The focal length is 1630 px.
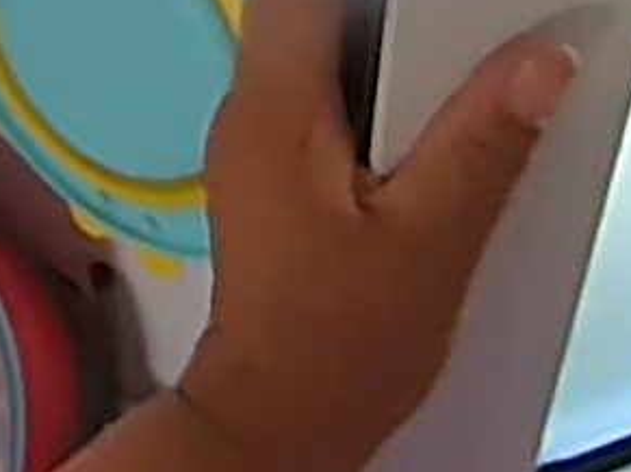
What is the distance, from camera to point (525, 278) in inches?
17.19

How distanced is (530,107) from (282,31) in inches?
2.37

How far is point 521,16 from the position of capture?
355 mm

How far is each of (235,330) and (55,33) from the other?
0.70 metres

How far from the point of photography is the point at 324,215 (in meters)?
0.36

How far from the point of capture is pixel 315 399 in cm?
37.1

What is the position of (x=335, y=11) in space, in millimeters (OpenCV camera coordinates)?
(4, -50, 359)

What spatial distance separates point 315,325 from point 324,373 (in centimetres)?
1.1

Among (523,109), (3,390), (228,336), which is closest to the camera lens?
(523,109)

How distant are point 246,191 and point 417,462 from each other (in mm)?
154

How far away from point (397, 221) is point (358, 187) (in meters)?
0.01

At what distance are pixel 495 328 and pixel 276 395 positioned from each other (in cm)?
9.6

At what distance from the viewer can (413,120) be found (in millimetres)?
356

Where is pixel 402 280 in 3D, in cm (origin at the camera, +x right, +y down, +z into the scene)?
(1.9, 1.0, 36.1)

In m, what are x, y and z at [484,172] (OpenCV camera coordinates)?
(0.037, -0.014, 0.352)

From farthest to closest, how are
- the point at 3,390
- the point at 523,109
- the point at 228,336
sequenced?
the point at 3,390, the point at 228,336, the point at 523,109

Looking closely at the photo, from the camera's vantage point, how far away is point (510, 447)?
1.614 ft

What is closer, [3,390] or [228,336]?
[228,336]

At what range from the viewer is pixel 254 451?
1.236 feet

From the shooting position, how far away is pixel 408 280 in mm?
361

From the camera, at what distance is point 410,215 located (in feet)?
1.17

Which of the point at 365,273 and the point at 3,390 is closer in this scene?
the point at 365,273
